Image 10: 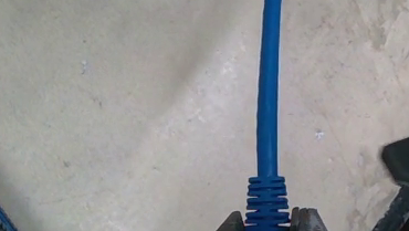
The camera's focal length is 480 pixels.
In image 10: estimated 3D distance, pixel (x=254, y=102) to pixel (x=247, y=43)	0.035 meters
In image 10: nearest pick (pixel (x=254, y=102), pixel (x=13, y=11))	pixel (x=13, y=11)
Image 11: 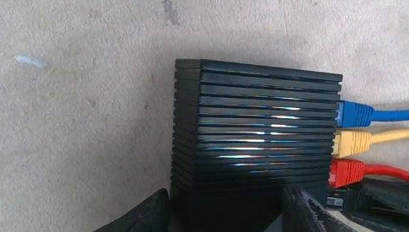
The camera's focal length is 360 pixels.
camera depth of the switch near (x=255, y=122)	0.136 meters
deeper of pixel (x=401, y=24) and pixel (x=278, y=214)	pixel (x=401, y=24)
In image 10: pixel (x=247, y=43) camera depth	0.282 meters
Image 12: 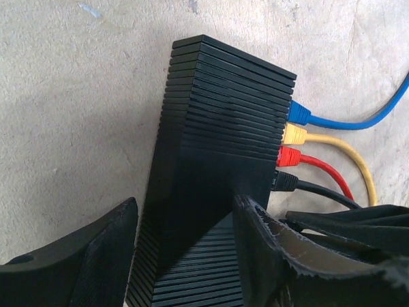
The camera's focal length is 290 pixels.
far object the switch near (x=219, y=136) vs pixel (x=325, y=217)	pixel (x=325, y=217)
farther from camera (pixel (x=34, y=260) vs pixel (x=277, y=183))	pixel (x=277, y=183)
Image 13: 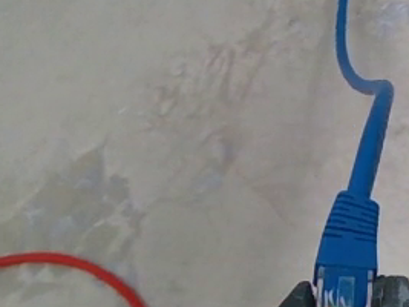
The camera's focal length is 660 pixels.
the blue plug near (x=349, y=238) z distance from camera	0.139 meters
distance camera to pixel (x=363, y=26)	0.420 meters
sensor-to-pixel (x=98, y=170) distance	0.431 meters
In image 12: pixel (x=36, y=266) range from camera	0.062 meters
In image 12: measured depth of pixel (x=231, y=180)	0.149 meters
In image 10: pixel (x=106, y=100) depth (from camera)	0.258 meters
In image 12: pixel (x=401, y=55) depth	0.278 meters
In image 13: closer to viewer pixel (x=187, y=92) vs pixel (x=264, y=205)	pixel (x=264, y=205)
